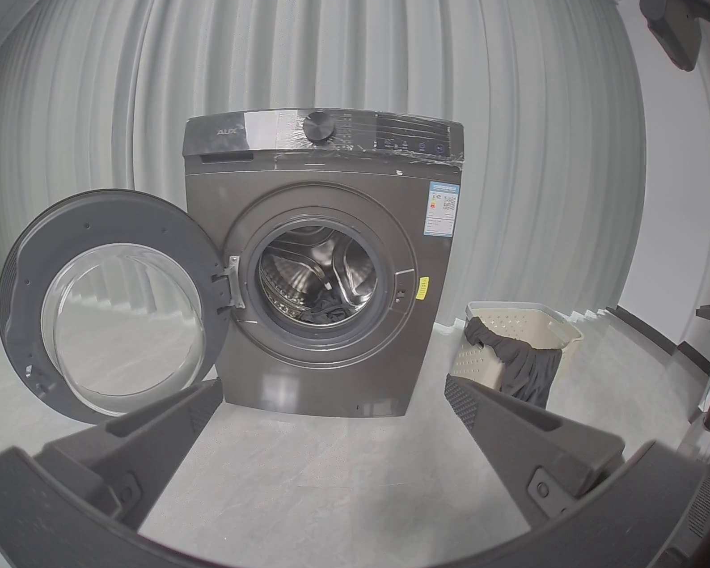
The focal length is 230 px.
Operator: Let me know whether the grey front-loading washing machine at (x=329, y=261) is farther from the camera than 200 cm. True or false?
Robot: false
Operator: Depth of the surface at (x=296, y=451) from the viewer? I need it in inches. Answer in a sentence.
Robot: The estimated depth of the surface at (x=296, y=451) from the camera is 23 in.
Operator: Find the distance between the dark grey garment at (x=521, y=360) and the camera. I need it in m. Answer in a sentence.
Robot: The dark grey garment at (x=521, y=360) has a depth from the camera of 0.52 m.
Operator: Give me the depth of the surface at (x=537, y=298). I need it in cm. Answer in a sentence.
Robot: The surface at (x=537, y=298) has a depth from the camera of 123 cm.
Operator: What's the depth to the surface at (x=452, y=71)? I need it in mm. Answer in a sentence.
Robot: From the lens, the surface at (x=452, y=71) is about 783 mm away.
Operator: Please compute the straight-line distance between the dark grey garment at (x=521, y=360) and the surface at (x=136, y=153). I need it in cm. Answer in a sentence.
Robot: The dark grey garment at (x=521, y=360) and the surface at (x=136, y=153) are 165 cm apart.
